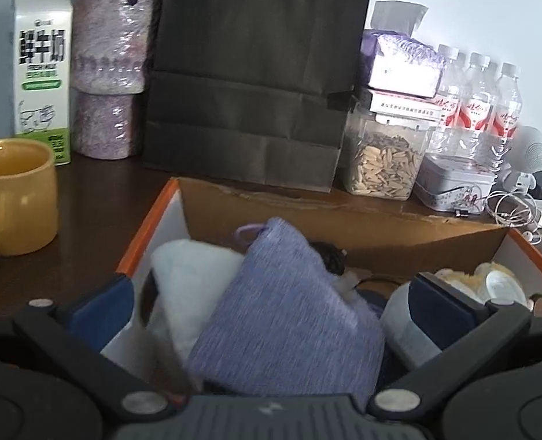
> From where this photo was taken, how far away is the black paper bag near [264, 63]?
Approximately 509 mm.
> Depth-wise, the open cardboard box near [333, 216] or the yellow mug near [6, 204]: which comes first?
Should be the yellow mug.
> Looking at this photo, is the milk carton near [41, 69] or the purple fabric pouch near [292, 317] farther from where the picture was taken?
The milk carton is the farther one.
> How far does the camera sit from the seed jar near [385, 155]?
Estimated at 558 mm.
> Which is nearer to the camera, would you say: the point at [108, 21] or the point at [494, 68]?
The point at [108, 21], it seems.
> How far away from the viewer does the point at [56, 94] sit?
Close to 463 mm.
